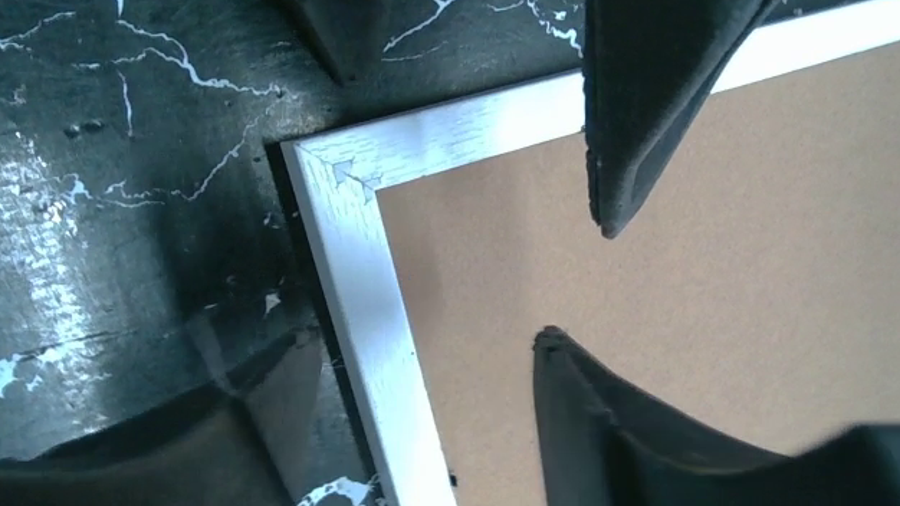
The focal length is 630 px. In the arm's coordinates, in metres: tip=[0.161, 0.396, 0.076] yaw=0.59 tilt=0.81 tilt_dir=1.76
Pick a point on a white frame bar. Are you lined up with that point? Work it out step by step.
White frame bar: at (358, 160)
Going straight down, the gripper lands at: (366, 298)
Gap right in the picture ≈ -0.002 m
Gap up in the picture ≈ 0.042 m
Picture right, in the arm's axes = (cos(yaw), sin(yaw)) = (cos(0.59), sin(0.59)) = (0.831, 0.556)
Picture up, in the arm's axes = (-sin(yaw), cos(yaw)) = (-0.556, 0.831)
Move = gap right · picture right + gap up · picture up = -0.002 · (0.831, 0.556) + 0.042 · (-0.556, 0.831) = (-0.025, 0.034) m
Goal = tip + move = (0.161, 0.396) + (-0.025, 0.034) = (0.136, 0.430) m
Length of the move = √((-0.025)² + 0.034²) = 0.042 m
Lined up (within 0.02 m)? 0.042 ≥ 0.02, so no
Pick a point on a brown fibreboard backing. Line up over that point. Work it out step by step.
Brown fibreboard backing: at (824, 289)
Going straight down, the gripper lands at: (366, 298)
Gap right in the picture ≈ 0.208 m
Gap up in the picture ≈ -0.013 m
Picture right, in the arm's axes = (cos(yaw), sin(yaw)) = (cos(0.59), sin(0.59)) = (0.831, 0.556)
Picture up, in the arm's axes = (-sin(yaw), cos(yaw)) = (-0.556, 0.831)
Move = gap right · picture right + gap up · picture up = 0.208 · (0.831, 0.556) + (-0.013) · (-0.556, 0.831) = (0.180, 0.105) m
Goal = tip + move = (0.161, 0.396) + (0.180, 0.105) = (0.341, 0.501) m
Length of the move = √(0.180² + 0.105²) = 0.208 m
Lined up before moving (within 0.02 m)? 0.208 ≥ 0.02, so no
